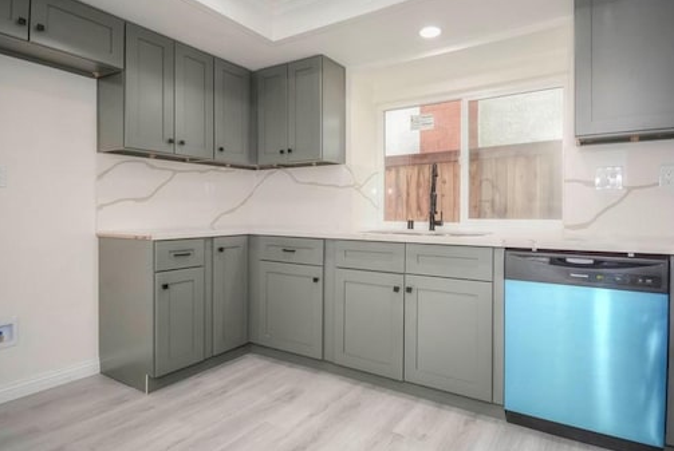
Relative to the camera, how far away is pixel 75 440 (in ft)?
6.22

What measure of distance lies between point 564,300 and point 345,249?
1.24 metres

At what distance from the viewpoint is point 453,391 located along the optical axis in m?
2.09

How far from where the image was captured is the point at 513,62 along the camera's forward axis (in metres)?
2.67

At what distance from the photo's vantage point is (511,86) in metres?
2.71

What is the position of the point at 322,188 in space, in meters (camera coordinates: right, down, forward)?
(-0.11, -0.31, 3.26)

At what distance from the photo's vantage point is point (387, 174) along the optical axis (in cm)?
333

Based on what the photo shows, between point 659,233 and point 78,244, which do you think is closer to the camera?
point 659,233

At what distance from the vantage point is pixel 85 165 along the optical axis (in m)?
2.56

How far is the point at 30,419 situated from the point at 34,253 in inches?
34.3

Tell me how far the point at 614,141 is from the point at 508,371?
131 cm

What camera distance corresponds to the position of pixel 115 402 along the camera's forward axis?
2.27 m

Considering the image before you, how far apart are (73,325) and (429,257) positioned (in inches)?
86.2

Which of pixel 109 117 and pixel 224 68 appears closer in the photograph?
pixel 109 117

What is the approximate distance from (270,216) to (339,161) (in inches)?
34.3

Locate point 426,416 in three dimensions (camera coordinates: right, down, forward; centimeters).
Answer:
(46, 98, 205)

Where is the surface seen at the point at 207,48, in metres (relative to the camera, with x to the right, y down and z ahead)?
(-0.91, -1.25, 2.85)

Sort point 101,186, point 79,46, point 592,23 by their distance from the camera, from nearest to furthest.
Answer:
point 592,23, point 79,46, point 101,186

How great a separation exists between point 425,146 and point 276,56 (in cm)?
132

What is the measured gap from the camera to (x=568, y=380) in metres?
1.77

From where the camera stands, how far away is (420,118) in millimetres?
3168

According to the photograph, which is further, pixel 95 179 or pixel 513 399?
pixel 95 179

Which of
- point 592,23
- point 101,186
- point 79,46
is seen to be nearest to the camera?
point 592,23
